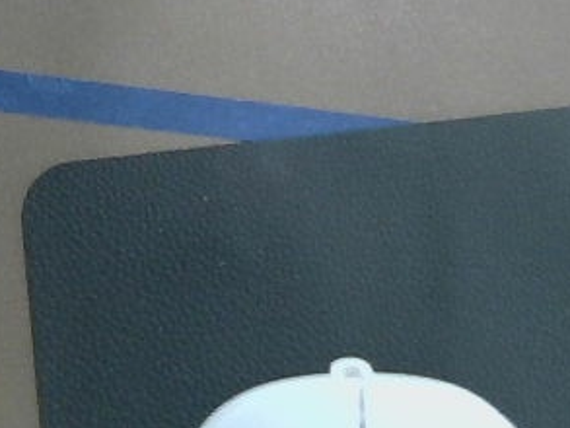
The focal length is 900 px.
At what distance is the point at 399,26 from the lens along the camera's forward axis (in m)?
0.223

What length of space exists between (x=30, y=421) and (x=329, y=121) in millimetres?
95

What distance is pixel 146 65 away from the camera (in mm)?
212

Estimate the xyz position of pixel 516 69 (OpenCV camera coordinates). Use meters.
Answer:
(0.058, -0.036, 0.225)

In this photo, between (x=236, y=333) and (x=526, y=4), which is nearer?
(x=236, y=333)

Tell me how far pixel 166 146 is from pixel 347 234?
4.7 centimetres

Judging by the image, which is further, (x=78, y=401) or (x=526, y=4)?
(x=526, y=4)

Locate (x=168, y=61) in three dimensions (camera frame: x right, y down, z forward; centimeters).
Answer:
(-2.8, -3.6, 21.3)

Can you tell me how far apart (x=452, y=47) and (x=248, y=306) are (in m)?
0.083

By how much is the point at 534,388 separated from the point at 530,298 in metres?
0.020

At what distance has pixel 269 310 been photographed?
0.666ft

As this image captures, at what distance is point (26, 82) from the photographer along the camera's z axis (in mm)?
207

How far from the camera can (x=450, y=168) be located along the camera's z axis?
21.6 centimetres

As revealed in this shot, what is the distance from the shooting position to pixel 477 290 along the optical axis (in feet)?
0.690

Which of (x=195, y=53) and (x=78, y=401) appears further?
(x=195, y=53)

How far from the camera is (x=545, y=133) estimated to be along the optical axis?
0.221 metres

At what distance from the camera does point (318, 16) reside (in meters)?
0.220

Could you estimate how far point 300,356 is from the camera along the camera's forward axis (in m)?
0.202

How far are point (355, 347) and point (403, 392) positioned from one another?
61 millimetres

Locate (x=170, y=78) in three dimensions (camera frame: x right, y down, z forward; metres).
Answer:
(-0.027, -0.032, 0.212)
